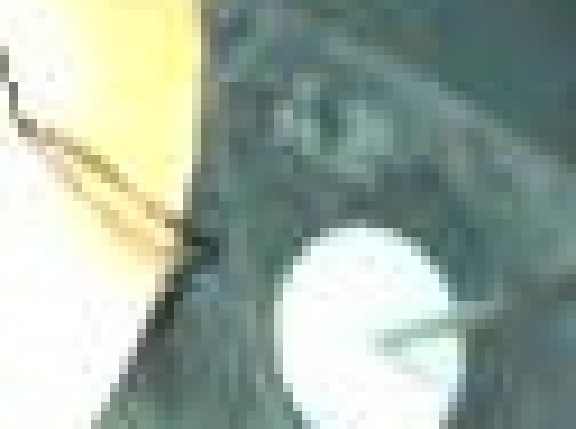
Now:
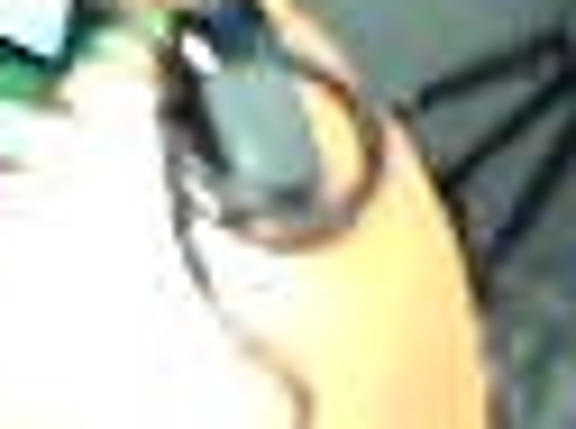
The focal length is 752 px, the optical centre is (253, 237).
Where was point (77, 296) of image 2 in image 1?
out of view
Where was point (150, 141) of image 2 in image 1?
out of view
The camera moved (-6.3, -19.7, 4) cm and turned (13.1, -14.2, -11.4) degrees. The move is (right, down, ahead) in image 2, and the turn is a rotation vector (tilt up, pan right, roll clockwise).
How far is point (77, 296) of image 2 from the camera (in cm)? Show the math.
In image 1: out of view, so can't triangulate
Depth by eye ≈ 42.1 cm
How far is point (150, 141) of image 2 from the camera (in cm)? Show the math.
In image 1: out of view, so can't triangulate
Depth by eye ≈ 46.8 cm
